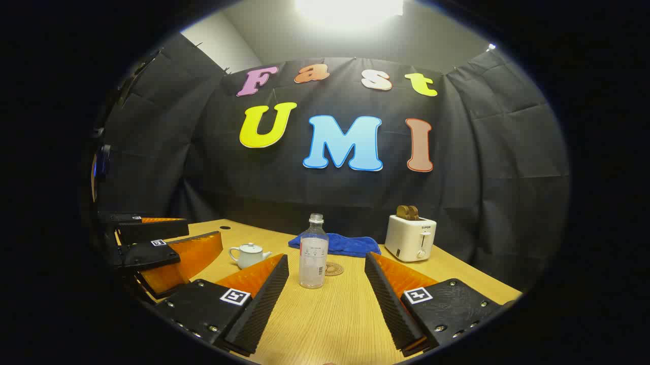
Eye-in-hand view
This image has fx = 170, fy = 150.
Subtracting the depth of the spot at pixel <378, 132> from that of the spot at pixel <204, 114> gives 12 centimetres.
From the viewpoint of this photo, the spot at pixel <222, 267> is 30 centimetres away.
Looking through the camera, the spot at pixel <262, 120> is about 79 centimetres away.
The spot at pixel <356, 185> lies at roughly 69 centimetres from the camera.
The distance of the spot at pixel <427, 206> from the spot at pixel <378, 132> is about 46 centimetres.
